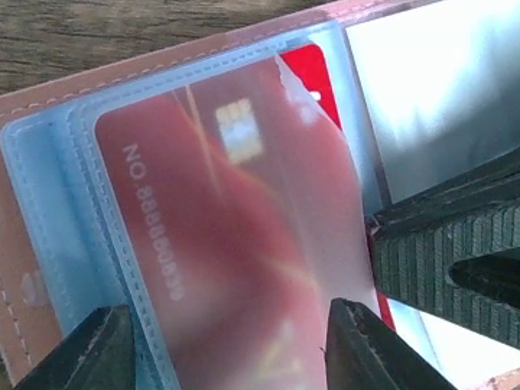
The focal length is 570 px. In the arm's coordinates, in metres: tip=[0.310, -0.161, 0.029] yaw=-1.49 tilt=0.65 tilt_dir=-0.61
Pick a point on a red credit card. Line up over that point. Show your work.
Red credit card: pixel (233, 176)
Going straight down, the gripper lands at: (218, 329)
Gap right in the image ≈ 0.003 m
Gap up in the image ≈ 0.027 m
Image right, in the arm's axes = (cos(yaw), sin(yaw)) = (cos(-1.49), sin(-1.49)) = (0.081, -0.997)
Image up, in the arm's axes = (-sin(yaw), cos(yaw)) = (0.997, 0.081)
Move = gap right × image right + gap up × image up = 0.003 × (0.081, -0.997) + 0.027 × (0.997, 0.081) = (0.027, -0.001) m
New position = tip + move = (0.310, -0.161) + (0.027, -0.001) = (0.337, -0.162) m
Distance to move = √(0.027² + (-0.001)²) = 0.027 m
Lined up to begin with (within 0.02 m)? 0.027 ≥ 0.02, so no
